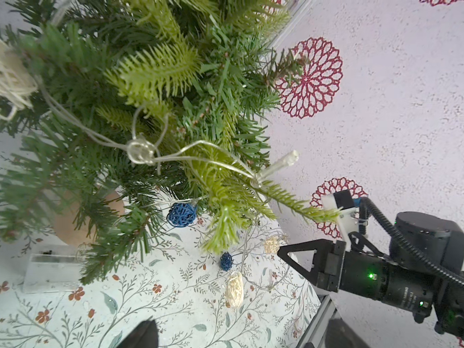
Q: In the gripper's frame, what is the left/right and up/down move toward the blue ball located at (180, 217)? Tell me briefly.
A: It's 6.9cm left and 3.2cm down.
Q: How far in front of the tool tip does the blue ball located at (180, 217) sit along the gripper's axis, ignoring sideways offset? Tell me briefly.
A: 14.3cm more.
